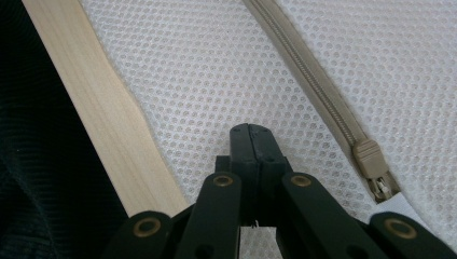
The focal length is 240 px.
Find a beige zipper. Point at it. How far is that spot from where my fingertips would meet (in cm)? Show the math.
Where the fingertips would meet: at (246, 143), depth: about 11.2 cm
Beige zipper: at (313, 81), depth: about 11.0 cm
Forward = object depth - fingertip depth = 11.0 - 11.2 = -0.2 cm
Right of the fingertips: about 3.1 cm
Down from the fingertips: about -2.9 cm
Straight-line distance = sqrt(forward^2 + right^2 + down^2) = sqrt((-0.2)^2 + 3.1^2 + (-2.9)^2) = 4.2 cm
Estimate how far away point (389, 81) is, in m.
0.105
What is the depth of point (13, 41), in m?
0.142
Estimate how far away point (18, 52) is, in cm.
13.9
